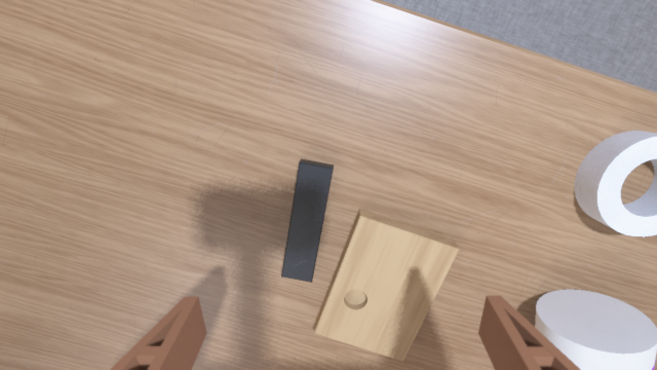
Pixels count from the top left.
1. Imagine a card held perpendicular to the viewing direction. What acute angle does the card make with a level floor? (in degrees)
17
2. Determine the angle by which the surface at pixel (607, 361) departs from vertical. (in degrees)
70
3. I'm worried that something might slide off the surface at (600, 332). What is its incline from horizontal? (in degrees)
90
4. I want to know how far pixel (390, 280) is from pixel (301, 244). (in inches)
2
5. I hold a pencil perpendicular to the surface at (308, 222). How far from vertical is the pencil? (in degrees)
0
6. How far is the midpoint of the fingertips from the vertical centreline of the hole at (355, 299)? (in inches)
2
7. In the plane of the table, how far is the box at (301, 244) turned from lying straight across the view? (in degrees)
80
